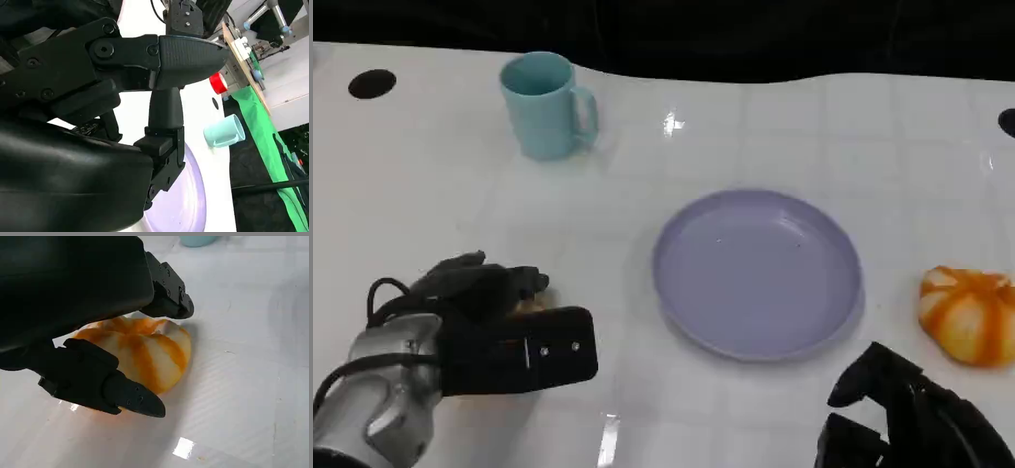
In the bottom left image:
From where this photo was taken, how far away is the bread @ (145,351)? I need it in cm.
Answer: 13.5 centimetres
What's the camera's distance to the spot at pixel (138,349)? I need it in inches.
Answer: 5.3 inches
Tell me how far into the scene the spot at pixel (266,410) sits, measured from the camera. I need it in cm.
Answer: 13.3 centimetres
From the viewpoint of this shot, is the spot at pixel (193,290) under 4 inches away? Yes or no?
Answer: No
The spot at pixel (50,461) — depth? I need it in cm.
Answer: 14.3 centimetres
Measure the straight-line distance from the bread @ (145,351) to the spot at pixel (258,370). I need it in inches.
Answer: 3.7 inches
